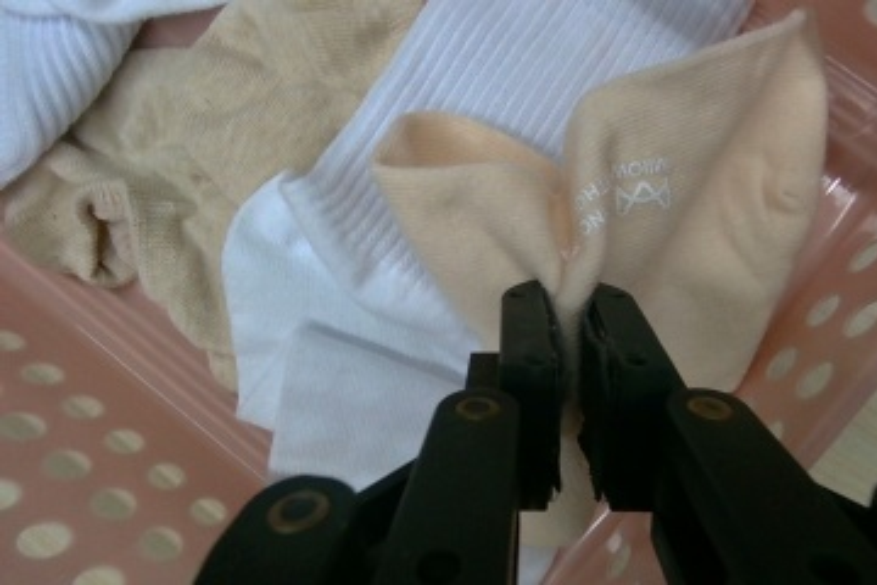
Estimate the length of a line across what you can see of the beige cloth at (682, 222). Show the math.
Real size ≈ 8.3 cm
Edges: (442, 286), (816, 187)
Apparent size = √((816 - 442)² + (286 - 187)²) = 387 px
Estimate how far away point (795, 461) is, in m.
0.059
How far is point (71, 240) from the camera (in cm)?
14.8
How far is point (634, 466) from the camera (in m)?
0.078
